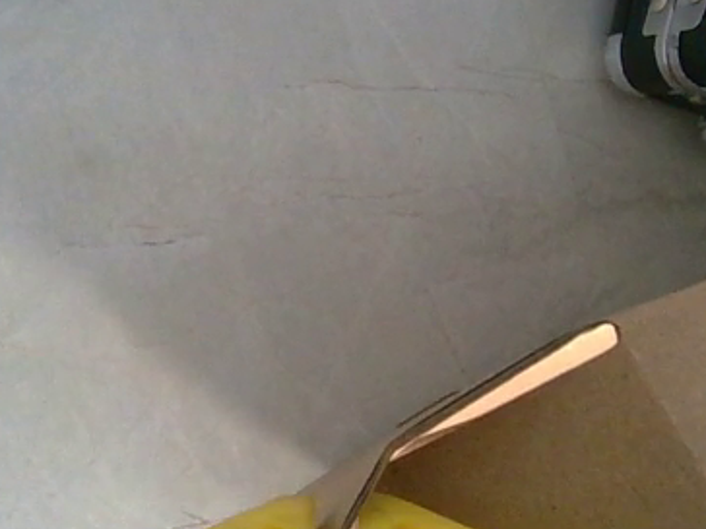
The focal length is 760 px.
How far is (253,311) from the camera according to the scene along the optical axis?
212 mm

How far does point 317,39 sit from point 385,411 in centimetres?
11.1

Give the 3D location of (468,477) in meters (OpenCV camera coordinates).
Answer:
(0.015, 0.028, 0.100)

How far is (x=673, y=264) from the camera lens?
26.6 centimetres

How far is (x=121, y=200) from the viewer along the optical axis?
7.69 inches

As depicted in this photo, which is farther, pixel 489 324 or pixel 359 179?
pixel 489 324

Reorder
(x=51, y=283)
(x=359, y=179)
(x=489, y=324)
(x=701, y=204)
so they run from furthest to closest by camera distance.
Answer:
(x=701, y=204) → (x=489, y=324) → (x=359, y=179) → (x=51, y=283)

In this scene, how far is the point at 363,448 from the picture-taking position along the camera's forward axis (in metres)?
0.230

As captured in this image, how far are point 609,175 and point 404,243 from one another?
7.7 centimetres

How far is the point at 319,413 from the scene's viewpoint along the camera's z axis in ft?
0.734

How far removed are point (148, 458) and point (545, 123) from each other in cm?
15.5

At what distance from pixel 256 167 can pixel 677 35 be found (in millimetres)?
119

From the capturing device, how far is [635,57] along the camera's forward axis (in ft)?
0.727

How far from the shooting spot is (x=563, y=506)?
9.5 centimetres

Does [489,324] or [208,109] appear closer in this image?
[208,109]

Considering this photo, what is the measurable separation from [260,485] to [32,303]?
82 mm

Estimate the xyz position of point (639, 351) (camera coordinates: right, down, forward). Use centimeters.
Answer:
(3.5, 1.1, 9.5)

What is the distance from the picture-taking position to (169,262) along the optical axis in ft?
0.663

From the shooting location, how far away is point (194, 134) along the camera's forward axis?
0.200 meters

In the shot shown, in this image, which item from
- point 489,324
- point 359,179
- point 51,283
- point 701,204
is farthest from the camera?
point 701,204

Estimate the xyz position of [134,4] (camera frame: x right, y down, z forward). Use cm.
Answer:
(-5.6, -6.6, 19.1)

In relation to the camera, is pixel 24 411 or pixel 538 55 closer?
pixel 24 411

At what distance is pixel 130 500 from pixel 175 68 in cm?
11.7
